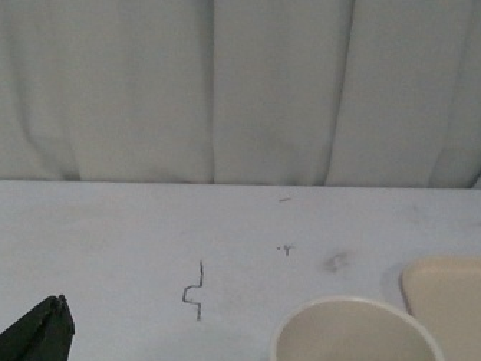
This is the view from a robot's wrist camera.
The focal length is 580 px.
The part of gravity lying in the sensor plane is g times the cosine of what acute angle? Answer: 30°.
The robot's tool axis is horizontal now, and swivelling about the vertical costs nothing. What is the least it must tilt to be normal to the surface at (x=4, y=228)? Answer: 90°.
